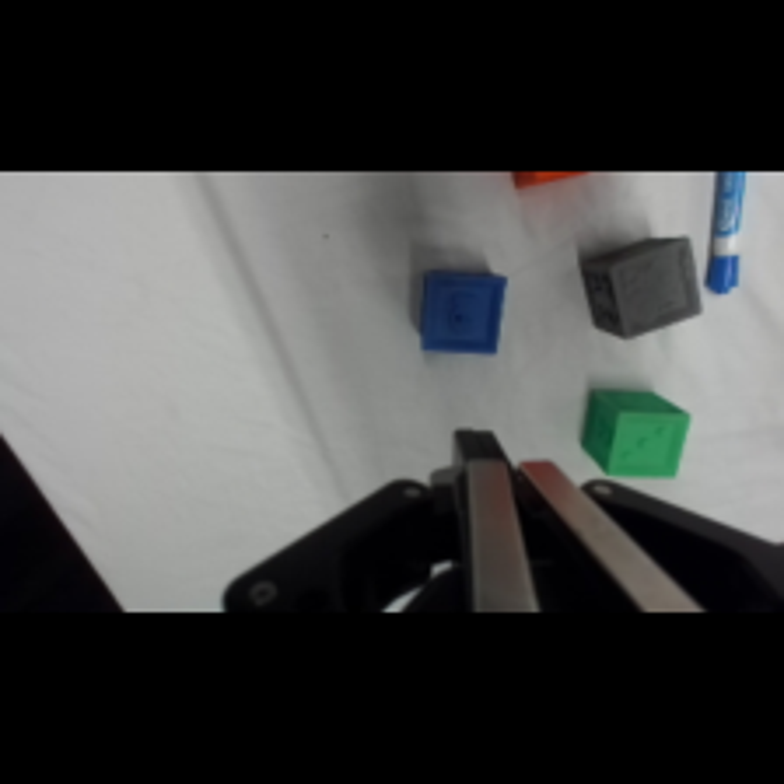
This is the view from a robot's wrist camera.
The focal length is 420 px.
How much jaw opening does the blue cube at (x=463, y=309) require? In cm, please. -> Best guess: 5.7cm.
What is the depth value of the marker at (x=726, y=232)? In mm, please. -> Close to 319mm.
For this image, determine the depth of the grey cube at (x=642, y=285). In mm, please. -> 296mm from the camera.
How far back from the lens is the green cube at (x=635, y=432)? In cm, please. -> It's roughly 33.0cm from the lens.
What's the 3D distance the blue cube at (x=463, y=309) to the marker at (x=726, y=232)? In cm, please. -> Close to 21.0cm.
